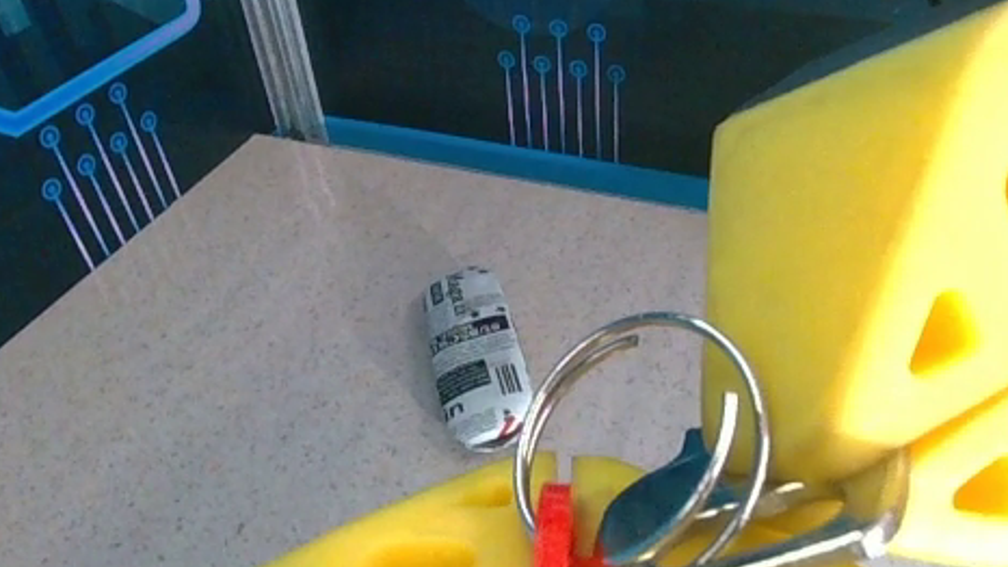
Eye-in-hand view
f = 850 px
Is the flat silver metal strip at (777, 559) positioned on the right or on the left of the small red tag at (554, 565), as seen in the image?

right

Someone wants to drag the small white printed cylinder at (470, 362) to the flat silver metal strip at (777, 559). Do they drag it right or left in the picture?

right

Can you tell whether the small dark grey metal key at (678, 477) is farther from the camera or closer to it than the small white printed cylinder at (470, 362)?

closer

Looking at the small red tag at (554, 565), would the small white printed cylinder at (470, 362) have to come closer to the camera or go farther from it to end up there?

closer

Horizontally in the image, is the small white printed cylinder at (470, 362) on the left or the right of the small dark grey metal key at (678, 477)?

left

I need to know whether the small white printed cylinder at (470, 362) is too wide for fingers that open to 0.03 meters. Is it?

yes

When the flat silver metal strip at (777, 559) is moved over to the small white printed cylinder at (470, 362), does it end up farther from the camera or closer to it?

farther

